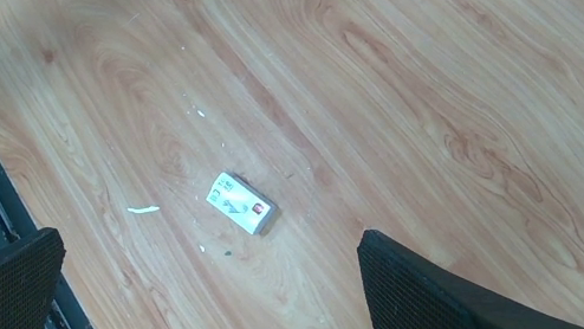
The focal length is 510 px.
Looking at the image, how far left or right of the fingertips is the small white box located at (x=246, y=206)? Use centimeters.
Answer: right 2.0 cm
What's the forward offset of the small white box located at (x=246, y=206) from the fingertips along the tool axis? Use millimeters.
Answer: ~179 mm
